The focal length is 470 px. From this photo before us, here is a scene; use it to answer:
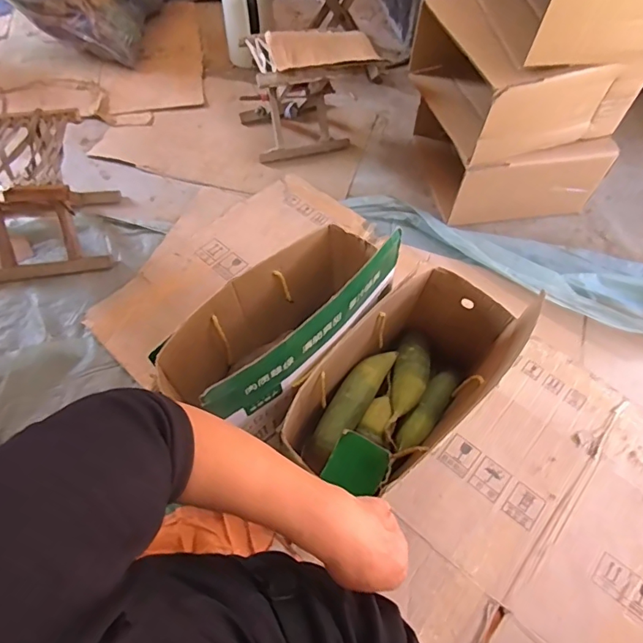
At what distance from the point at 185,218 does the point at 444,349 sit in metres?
0.710

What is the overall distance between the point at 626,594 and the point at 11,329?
1232 mm

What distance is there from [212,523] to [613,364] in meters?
0.832

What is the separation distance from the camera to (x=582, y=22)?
0.784m

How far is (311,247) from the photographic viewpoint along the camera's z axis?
0.772m

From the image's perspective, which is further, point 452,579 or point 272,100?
point 272,100

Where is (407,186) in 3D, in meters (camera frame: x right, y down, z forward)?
(0.229, -0.359, 1.250)

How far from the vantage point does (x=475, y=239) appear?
111.6 centimetres

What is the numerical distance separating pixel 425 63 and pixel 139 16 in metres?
0.982

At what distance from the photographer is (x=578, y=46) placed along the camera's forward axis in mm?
818

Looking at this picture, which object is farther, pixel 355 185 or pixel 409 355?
pixel 355 185

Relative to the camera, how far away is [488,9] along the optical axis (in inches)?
39.57

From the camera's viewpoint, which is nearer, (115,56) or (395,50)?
(115,56)

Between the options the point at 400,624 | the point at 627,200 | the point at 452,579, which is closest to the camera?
the point at 400,624

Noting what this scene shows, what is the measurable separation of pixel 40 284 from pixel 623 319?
1254mm

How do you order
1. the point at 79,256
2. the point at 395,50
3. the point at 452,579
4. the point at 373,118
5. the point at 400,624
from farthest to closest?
the point at 395,50
the point at 373,118
the point at 79,256
the point at 452,579
the point at 400,624

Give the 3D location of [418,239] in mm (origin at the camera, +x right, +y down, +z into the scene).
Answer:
(231, -195, 1120)

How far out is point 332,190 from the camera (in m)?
1.222

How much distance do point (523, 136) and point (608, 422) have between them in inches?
23.29

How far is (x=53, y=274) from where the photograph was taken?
1.059 meters

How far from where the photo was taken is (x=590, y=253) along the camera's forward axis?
113.0 centimetres

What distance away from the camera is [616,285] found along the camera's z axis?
3.367ft

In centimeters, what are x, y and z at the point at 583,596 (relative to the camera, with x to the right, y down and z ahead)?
(41.2, 43.1, 73.8)
